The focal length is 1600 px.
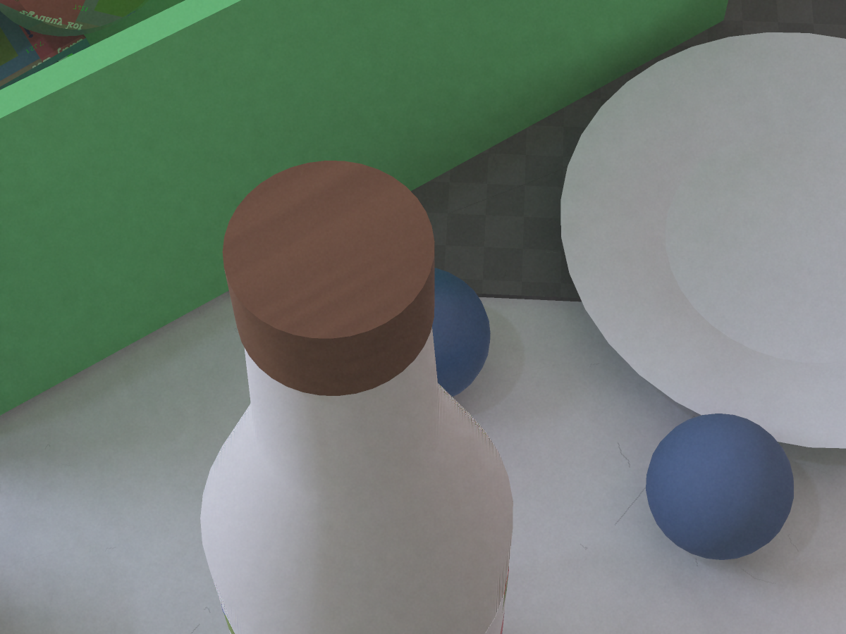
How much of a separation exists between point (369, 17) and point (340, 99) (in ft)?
0.10

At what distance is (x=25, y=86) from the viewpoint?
1.245ft

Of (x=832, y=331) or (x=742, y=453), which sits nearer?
(x=742, y=453)

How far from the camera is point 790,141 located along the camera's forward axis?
51.3cm

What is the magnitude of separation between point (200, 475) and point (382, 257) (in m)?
0.25

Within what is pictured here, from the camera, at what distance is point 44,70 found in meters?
0.38

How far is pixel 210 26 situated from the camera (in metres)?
0.39

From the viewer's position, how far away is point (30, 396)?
47.1 centimetres

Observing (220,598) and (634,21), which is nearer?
(220,598)

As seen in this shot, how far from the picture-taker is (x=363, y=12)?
1.393 feet

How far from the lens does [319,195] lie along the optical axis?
0.23 m

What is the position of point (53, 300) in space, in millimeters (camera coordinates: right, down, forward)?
(-102, -5, 442)

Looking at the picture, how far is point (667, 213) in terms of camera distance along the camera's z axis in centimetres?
49.9

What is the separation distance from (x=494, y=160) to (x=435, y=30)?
0.243 feet

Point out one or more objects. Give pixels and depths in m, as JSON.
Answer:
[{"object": "ball", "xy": [720, 486], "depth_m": 0.418}]

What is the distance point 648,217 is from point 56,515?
0.20 metres

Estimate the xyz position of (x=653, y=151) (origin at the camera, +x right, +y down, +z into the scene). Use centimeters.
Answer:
(7.2, -5.2, 50.4)
